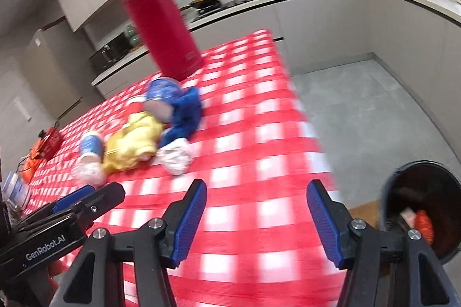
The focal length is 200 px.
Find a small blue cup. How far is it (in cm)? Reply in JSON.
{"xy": [92, 147], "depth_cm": 34.9}
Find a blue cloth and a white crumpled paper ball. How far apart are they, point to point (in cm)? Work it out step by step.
Blue cloth: at (184, 114), depth ≈ 30.3 cm
White crumpled paper ball: at (175, 156), depth ≈ 26.4 cm
Offset across the image ≈ 6.1 cm
Depth offset = 30.3 − 26.4 = 3.9 cm
Total distance = √(offset across the image² + depth offset²) = √(6.1² + 3.9²) = 7.2 cm
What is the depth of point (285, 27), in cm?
156.6
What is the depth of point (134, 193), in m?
0.272
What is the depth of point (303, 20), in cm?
151.8
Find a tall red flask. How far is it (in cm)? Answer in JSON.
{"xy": [161, 21], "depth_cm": 39.9}
